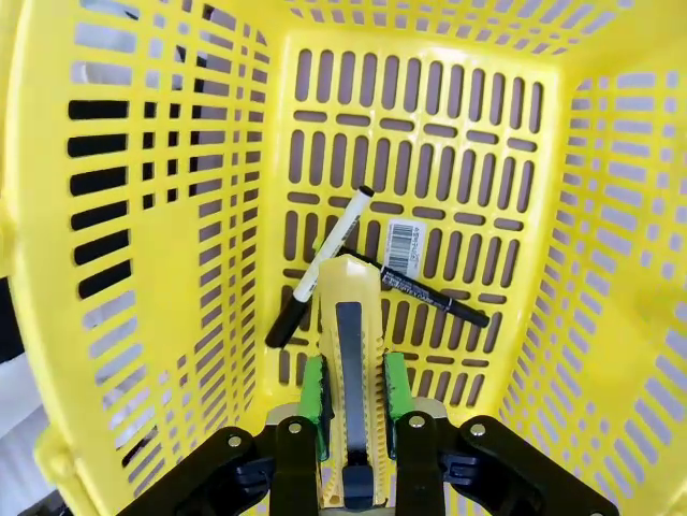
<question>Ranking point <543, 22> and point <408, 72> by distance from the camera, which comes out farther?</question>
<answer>Point <408, 72></answer>
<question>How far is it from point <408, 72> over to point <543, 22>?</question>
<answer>3.7 inches</answer>
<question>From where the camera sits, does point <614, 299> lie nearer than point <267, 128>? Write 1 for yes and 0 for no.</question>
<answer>1</answer>
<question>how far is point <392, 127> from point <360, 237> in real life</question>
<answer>2.9 inches</answer>
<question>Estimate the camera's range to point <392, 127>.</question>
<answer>9.2 inches</answer>
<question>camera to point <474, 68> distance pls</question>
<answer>8.4 inches</answer>
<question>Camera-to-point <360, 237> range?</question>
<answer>10.1 inches</answer>
